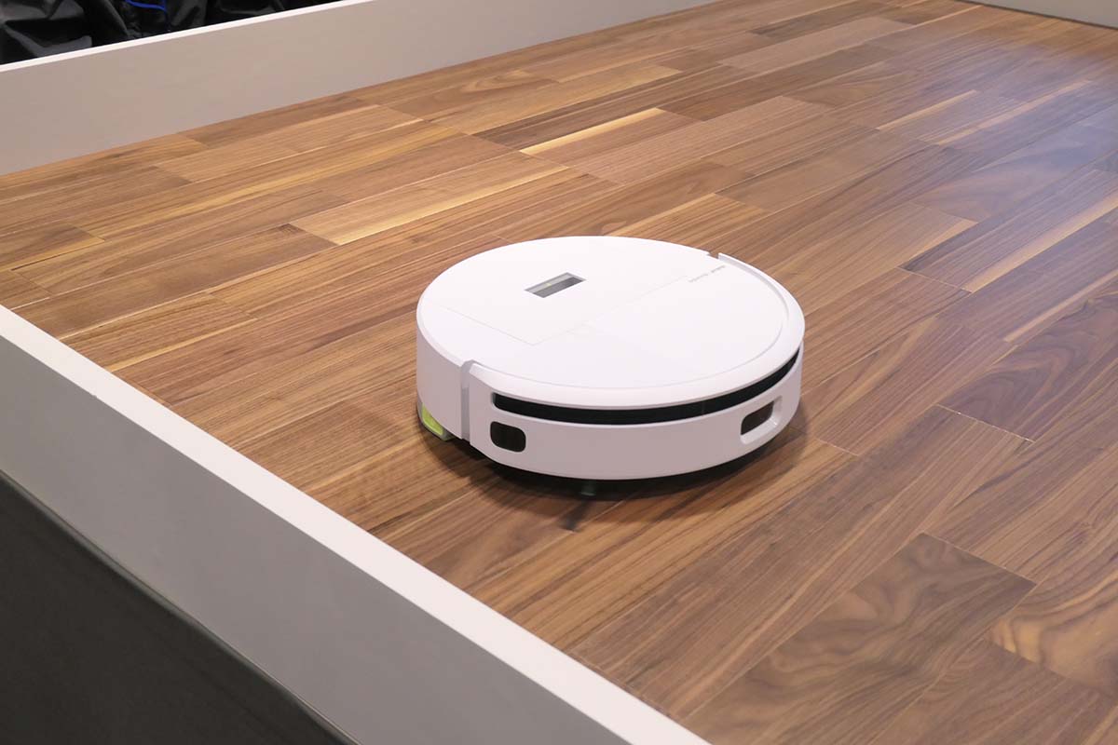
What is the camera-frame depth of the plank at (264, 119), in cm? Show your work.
Edges: (195, 140), (361, 98)
Physical size across the view ~ 26.3 cm
Size in pixels = sqrt((361 - 195)**2 + (140 - 98)**2) = 171 px
Focal length ~ 1300 px
Depth = focal length * physical size / size in pixels = 1300 * 26.3 / 171 = 199.9 cm
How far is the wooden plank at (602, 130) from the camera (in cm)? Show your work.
Edges: (523, 153), (663, 110)
Physical size across the view ~ 22.1 cm
Size in pixels = sqrt((663 - 523)**2 + (153 - 110)**2) = 146 px
Depth = focal length * physical size / size in pixels = 1300 * 22.1 / 146 = 196.8 cm
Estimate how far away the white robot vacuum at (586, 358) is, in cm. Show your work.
Edges: (417, 358), (803, 358)
Physical size across the view ~ 36.4 cm
Size in pixels = 803 - 417 = 386 px
Depth = focal length * physical size / size in pixels = 1300 * 36.4 / 386 = 122.6 cm
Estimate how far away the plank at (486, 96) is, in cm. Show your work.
Edges: (386, 103), (567, 106)
Physical size across the view ~ 29.8 cm
Size in pixels = sqrt((567 - 386)**2 + (106 - 103)**2) = 181 px
Depth = focal length * physical size / size in pixels = 1300 * 29.8 / 181 = 214.0 cm
